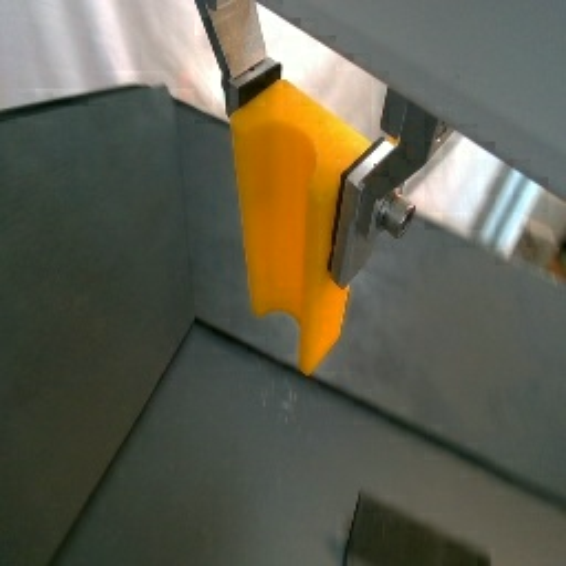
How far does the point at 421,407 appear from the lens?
1.371 ft

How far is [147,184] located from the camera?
1.279 feet

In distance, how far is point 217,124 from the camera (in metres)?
0.470

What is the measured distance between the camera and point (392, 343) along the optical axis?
429 millimetres

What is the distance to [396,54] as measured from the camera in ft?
0.228

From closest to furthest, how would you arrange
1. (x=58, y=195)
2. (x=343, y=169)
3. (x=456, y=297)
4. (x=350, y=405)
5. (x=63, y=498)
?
(x=343, y=169) < (x=63, y=498) < (x=58, y=195) < (x=350, y=405) < (x=456, y=297)

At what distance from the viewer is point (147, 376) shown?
335 millimetres

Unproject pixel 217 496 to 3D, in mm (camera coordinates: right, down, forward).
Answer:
(-51, 137, 299)

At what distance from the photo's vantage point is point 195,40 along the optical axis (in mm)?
479

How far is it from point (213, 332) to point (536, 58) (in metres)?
0.398

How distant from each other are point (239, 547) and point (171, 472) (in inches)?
2.97

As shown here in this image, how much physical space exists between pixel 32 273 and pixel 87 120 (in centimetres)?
13.5

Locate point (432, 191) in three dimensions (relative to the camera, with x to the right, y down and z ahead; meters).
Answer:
(0.245, -0.111, 0.542)

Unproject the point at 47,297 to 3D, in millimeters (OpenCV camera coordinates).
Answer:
(-174, 7, 260)

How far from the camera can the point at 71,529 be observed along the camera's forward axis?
0.249 metres

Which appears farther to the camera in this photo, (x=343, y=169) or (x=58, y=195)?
(x=58, y=195)

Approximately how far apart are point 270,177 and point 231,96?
0.028 meters

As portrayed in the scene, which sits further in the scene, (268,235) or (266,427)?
(266,427)

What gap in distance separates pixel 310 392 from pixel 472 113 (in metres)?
0.368

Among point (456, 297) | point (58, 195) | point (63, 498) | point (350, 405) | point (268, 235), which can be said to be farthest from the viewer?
point (456, 297)

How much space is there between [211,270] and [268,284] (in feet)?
0.868

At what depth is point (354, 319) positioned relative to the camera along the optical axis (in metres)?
0.431

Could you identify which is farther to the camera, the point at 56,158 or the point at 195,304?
the point at 195,304
